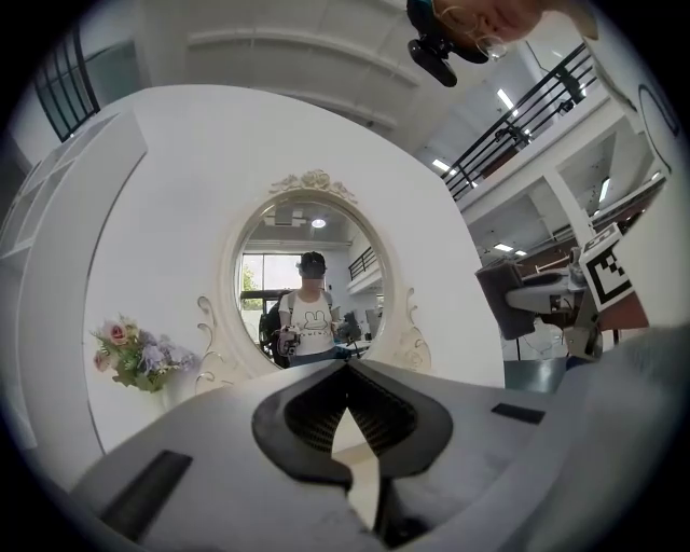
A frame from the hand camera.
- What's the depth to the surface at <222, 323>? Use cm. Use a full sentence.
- The surface at <222, 323> is at a depth of 31.1 centimeters.
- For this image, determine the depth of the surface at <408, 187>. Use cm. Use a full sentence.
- The surface at <408, 187> has a depth from the camera of 80.1 centimeters.
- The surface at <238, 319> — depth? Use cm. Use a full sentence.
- The camera is separated from the surface at <238, 319> by 33.3 centimeters.
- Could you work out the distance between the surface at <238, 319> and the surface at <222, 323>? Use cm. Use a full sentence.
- The actual distance between the surface at <238, 319> and the surface at <222, 323> is close to 3.9 centimeters.
